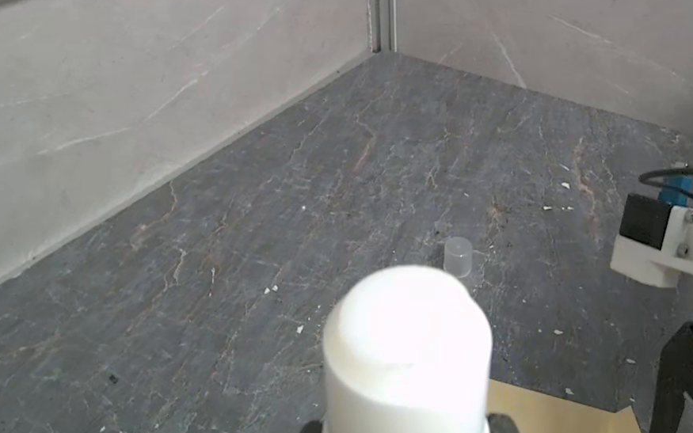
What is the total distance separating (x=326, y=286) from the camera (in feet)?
1.618

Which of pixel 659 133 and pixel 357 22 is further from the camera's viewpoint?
pixel 357 22

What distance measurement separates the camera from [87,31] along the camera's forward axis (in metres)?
0.541

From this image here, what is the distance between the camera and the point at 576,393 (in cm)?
39.0

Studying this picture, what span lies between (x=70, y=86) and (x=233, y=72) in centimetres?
20.0

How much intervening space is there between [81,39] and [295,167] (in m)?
0.246

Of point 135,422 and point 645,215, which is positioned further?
point 135,422

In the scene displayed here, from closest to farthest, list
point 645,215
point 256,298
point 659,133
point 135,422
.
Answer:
point 645,215 → point 135,422 → point 256,298 → point 659,133

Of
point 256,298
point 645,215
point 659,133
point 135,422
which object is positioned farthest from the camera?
point 659,133

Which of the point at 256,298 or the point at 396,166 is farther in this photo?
the point at 396,166

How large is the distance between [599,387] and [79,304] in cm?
43.7

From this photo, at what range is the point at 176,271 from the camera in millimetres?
525

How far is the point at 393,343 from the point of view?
7.0 cm

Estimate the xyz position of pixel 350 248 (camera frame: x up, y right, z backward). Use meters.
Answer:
(-0.026, 0.007, -0.527)

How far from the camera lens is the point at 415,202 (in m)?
0.570

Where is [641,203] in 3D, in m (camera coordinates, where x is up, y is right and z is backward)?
(0.007, 0.171, -0.289)

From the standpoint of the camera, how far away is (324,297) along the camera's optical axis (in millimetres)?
483

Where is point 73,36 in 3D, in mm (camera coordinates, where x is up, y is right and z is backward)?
(165, -260, -533)

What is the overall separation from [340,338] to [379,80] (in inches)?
29.46

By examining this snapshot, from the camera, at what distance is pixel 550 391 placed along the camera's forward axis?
39.4cm

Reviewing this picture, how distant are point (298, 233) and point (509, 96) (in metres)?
0.371

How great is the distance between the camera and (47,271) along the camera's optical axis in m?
0.541

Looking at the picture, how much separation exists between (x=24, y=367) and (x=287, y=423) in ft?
0.717
